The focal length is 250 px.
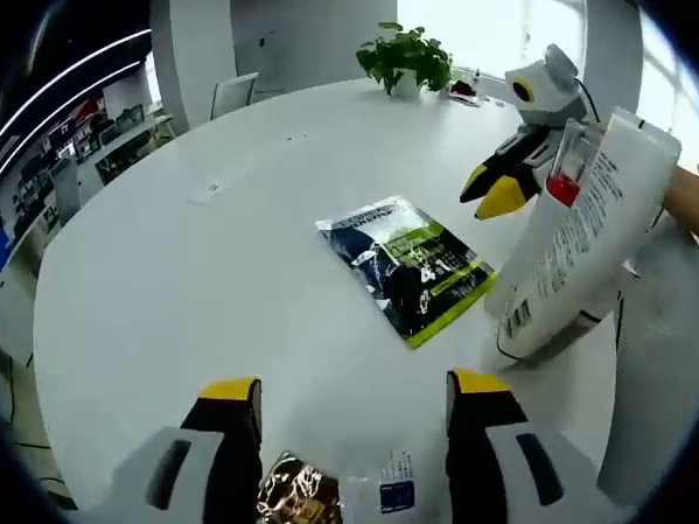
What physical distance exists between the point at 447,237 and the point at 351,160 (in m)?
0.21

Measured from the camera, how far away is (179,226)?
27.7 cm

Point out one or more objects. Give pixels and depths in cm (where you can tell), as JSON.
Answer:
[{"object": "potted plant", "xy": [405, 58], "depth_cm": 62.6}, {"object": "chair", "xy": [232, 93], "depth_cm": 84.0}, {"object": "white sachet", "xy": [382, 490]}, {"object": "white table", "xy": [207, 274], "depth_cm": 22.0}, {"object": "gold sachet", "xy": [300, 508]}, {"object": "tall white tube", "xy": [580, 251]}]

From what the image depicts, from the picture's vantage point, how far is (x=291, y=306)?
0.647 ft

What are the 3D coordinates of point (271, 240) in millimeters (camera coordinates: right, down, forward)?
(-82, -22, 250)

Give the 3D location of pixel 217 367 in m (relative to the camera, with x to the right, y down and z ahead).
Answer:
(-0.102, 0.081, 0.158)

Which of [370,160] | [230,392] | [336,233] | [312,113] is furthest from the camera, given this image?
[312,113]

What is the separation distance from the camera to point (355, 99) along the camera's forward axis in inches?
28.87

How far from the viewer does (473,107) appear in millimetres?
791

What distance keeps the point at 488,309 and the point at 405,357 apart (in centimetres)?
8.6

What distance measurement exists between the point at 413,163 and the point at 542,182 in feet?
0.77

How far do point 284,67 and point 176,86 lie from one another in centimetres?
129.1

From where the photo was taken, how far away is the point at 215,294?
8.04 inches

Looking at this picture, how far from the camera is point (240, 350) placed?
16.9 cm

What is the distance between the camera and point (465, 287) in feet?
0.66

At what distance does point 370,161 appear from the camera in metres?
0.37

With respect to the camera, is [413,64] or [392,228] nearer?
[392,228]

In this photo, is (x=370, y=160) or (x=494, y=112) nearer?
(x=370, y=160)
